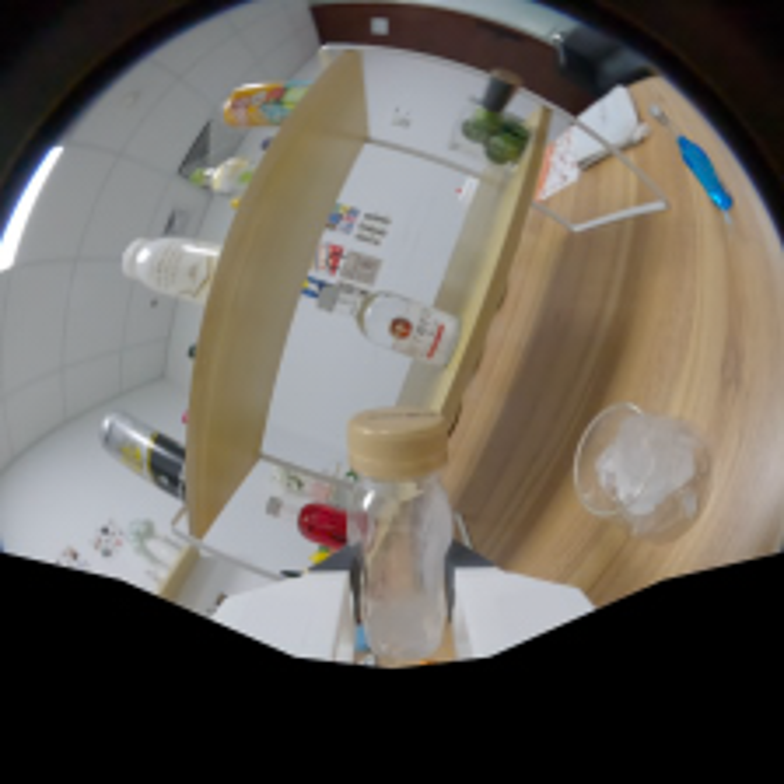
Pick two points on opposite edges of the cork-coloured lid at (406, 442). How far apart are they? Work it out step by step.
True size: about 3.1 cm
Edges: (348, 442), (446, 442)
Size in the image = 446 - 348 = 98 px
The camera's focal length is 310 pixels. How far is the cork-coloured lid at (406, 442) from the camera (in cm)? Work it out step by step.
Distance = focal length * true size / size in the image = 310 * 3.1 / 98 = 9.8 cm
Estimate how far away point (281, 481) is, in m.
1.449
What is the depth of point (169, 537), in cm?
85.5
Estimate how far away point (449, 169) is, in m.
1.702
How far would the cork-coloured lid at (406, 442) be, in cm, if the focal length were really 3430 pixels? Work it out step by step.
Distance = focal length * true size / size in the image = 3430 * 3.1 / 98 = 108.5 cm
